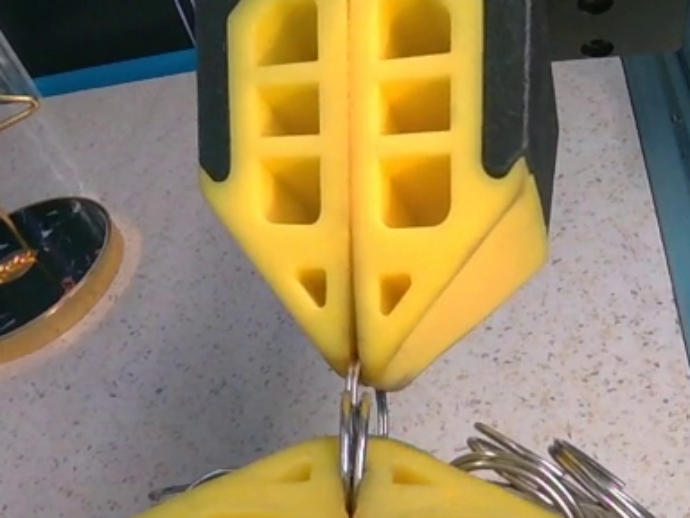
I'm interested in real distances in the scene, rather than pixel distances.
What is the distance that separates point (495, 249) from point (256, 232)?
3.5 centimetres

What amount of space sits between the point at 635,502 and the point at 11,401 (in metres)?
0.364

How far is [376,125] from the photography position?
9.9cm

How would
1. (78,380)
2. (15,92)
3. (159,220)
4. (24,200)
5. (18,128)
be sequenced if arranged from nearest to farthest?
1. (78,380)
2. (159,220)
3. (24,200)
4. (18,128)
5. (15,92)

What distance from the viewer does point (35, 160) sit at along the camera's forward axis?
671 millimetres

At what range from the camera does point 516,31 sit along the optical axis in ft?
0.300

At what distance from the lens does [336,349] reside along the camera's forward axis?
102 millimetres

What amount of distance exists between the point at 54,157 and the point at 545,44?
25.41 inches

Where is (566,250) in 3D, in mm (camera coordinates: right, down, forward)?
(129, -5, 407)

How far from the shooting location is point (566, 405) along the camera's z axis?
0.340 meters

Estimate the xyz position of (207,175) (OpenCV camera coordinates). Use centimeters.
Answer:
(-2.1, -1.3, 10.9)

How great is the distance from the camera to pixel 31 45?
0.814 m

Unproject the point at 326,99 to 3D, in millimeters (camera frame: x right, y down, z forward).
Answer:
(-3, -23, 101)

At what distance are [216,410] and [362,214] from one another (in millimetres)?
320

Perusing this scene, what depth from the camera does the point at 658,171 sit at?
1.430ft

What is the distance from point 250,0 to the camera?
10.5cm

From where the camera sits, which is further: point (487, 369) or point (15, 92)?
point (15, 92)

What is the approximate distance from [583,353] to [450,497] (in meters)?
0.303

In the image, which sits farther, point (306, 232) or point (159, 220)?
point (159, 220)

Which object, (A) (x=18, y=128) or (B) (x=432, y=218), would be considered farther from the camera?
(A) (x=18, y=128)

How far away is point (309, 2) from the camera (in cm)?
10.3

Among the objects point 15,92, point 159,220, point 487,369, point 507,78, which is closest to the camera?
point 507,78
